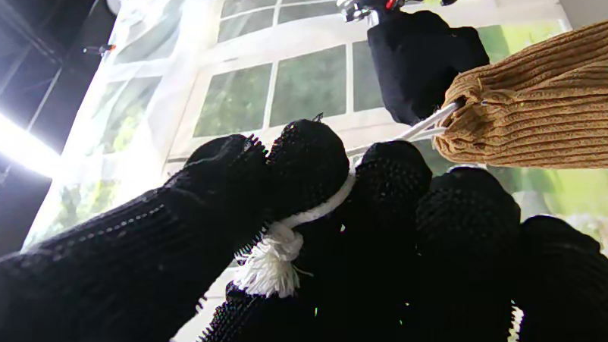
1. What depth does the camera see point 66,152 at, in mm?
957mm
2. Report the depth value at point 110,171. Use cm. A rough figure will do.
88cm
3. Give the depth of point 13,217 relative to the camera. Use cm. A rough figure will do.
229cm
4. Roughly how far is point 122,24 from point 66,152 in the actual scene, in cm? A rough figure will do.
44cm
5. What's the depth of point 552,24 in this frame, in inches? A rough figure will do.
30in
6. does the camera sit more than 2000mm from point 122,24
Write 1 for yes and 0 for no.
0
